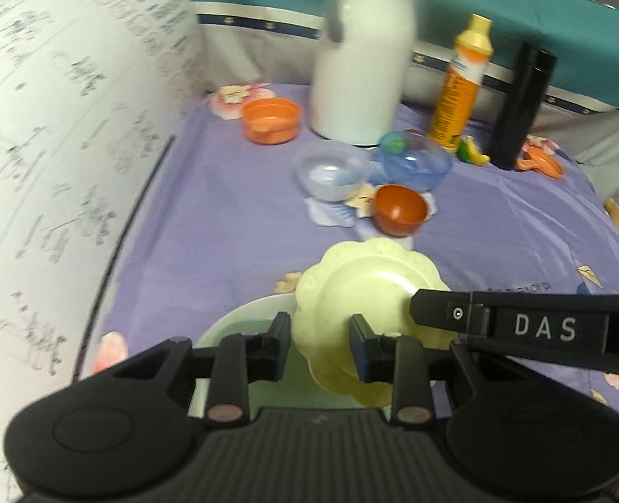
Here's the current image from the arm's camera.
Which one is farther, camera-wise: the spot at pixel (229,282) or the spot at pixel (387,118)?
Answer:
The spot at pixel (387,118)
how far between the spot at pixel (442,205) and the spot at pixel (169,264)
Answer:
About 35.0 cm
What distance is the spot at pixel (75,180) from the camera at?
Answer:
About 27.3 cm
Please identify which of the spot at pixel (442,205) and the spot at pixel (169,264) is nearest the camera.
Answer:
The spot at pixel (169,264)
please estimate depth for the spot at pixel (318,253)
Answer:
About 33.8 cm
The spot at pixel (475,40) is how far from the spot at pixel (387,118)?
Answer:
About 19.1 cm
